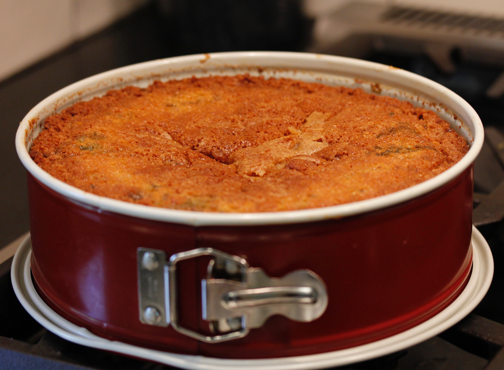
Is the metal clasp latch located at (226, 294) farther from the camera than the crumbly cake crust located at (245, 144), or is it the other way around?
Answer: crumbly cake crust
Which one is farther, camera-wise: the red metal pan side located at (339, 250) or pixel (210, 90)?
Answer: pixel (210, 90)
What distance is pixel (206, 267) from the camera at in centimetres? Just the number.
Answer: 37.0
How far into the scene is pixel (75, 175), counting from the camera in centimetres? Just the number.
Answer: 42.4
